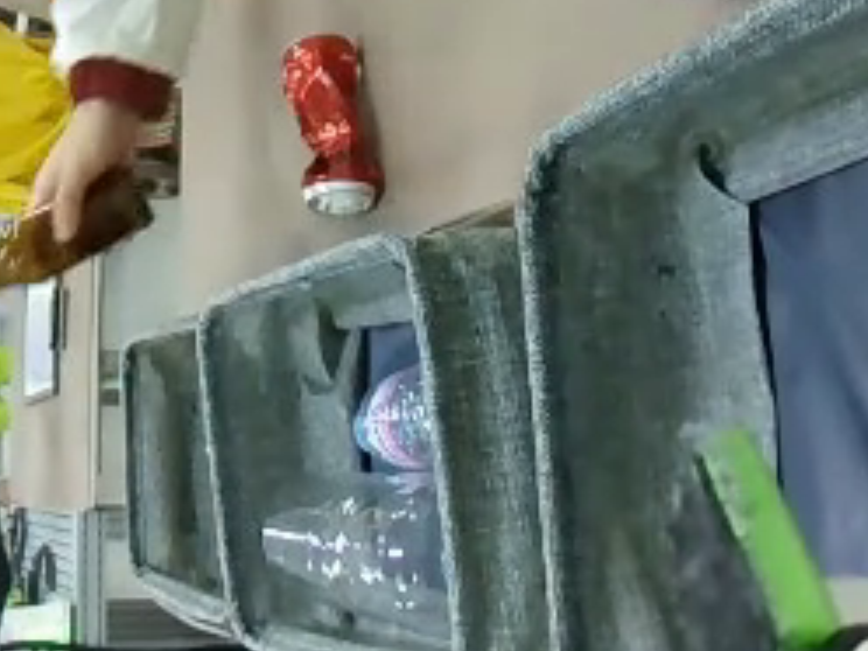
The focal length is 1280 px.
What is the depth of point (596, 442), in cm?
46.5
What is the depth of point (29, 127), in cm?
274.9
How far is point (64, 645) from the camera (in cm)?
222.2
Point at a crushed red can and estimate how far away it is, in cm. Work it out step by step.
Pixel: (344, 183)
Opposite edges: (317, 38), (348, 214)
Apparent size = √((348 − 317)² + (214 − 38)²) = 179 px
Real size ≈ 12.3 cm
Distance = focal length × real size / apparent size = 1280 × 12.3 / 179 = 88.0 cm
